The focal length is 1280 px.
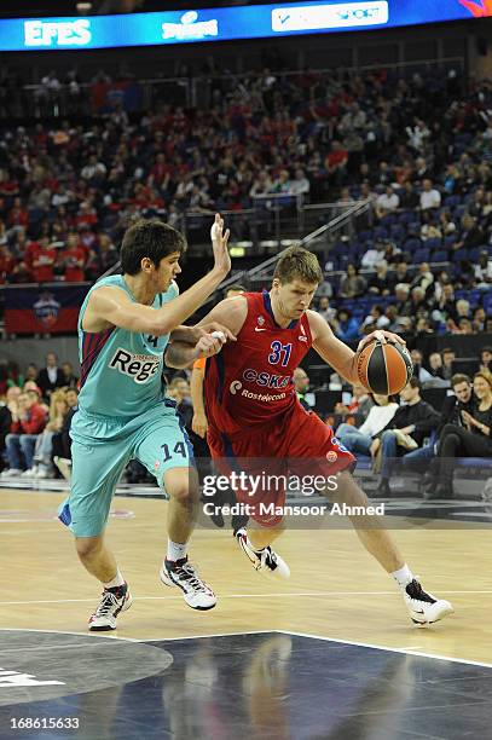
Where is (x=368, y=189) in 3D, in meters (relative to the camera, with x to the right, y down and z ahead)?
(2.13, -3.16, 22.28)

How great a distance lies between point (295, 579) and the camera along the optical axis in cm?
779

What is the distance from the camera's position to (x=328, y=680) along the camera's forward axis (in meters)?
4.75

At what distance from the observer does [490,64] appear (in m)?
27.7

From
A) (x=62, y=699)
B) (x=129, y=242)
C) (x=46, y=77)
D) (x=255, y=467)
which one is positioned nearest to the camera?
(x=62, y=699)

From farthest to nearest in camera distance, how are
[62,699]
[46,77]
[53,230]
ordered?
[46,77], [53,230], [62,699]

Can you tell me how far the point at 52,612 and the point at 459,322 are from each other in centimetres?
1040

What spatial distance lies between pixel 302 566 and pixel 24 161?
69.8 ft

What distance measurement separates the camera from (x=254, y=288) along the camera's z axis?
1945cm

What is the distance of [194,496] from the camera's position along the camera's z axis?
18.9 ft

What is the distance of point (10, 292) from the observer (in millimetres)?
21672

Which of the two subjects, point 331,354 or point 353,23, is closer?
point 331,354

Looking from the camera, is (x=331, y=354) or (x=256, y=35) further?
(x=256, y=35)

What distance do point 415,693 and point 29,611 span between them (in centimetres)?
273

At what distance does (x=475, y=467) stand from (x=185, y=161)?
1588 centimetres

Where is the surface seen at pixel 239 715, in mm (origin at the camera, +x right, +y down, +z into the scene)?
(-20, 1140, 4211)

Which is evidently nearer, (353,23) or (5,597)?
(5,597)

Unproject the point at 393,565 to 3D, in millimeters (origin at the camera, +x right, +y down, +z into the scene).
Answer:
(700, 927, 6055)

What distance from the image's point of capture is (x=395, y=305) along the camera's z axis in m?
17.3

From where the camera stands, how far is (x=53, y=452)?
55.2 ft

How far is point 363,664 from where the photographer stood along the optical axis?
5043 mm

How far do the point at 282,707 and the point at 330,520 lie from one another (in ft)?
23.9

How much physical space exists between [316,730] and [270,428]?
2.75 meters
